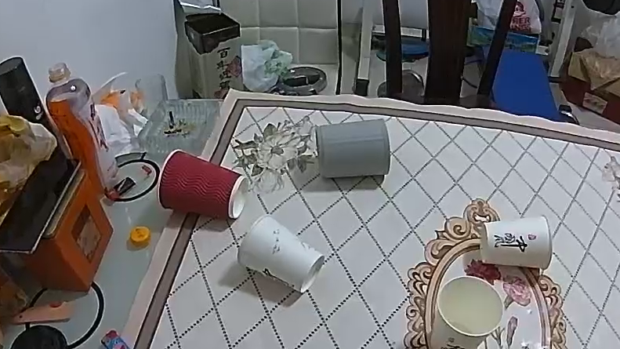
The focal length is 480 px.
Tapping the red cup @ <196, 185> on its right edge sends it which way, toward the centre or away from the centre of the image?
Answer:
Away from the centre
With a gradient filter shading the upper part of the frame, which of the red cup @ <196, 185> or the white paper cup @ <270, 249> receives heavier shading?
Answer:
The red cup
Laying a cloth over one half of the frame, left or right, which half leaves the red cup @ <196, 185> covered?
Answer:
Left
